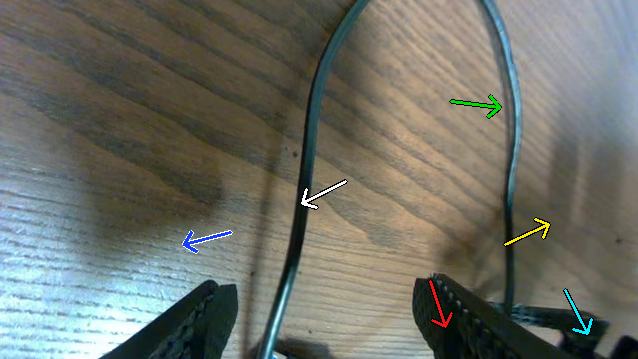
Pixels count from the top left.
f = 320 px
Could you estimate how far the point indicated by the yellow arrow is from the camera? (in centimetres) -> ~24.3 cm
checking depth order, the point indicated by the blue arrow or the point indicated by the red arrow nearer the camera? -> The point indicated by the red arrow
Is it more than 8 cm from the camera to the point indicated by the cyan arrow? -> Yes
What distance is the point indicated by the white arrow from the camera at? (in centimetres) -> ~13.6 cm
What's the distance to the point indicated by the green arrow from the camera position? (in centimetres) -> ~19.1 cm
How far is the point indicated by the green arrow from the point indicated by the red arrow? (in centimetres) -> ~15.6 cm
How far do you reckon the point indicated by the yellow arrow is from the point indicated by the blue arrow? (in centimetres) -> ~25.5 cm
